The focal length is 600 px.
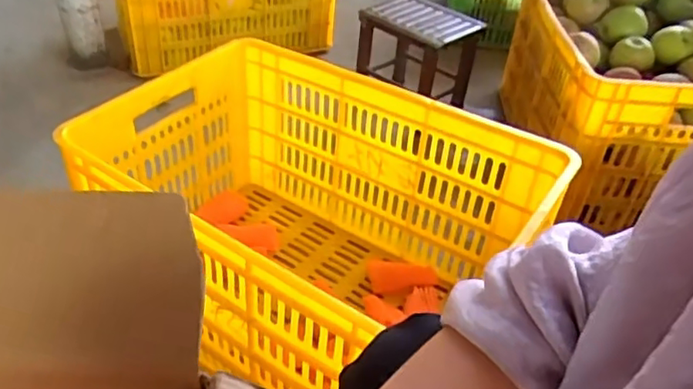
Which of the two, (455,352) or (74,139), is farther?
(74,139)

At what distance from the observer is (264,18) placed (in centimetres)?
156.8

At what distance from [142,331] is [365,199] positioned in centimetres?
65.5

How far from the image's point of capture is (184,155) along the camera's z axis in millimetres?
1017

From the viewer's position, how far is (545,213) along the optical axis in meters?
0.74

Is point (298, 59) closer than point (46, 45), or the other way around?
point (298, 59)

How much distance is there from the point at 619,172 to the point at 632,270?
2.990ft

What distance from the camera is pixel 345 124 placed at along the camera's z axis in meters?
1.03

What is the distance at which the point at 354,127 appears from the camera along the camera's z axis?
1.02 meters

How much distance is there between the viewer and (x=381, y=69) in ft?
5.17

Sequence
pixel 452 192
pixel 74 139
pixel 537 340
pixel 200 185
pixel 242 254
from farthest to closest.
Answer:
pixel 200 185 > pixel 452 192 > pixel 74 139 > pixel 242 254 > pixel 537 340

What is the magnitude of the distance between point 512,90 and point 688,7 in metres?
0.39

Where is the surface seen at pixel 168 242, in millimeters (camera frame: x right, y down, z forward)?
(-150, 40, 490)

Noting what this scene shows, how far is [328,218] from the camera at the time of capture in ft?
3.80

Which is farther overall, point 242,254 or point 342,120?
point 342,120

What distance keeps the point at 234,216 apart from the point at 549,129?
2.052 ft

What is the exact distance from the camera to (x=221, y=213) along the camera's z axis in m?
1.10

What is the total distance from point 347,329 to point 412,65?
3.662 ft

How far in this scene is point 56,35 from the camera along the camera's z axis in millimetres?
1587

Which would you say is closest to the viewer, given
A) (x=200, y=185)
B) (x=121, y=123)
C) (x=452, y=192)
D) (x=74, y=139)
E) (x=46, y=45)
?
(x=74, y=139)

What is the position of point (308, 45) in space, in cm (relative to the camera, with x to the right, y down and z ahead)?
(-11.0, -42.6, 169.1)

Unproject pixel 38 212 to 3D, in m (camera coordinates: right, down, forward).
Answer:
(-0.270, 0.016, 0.496)

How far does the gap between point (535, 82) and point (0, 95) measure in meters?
1.30
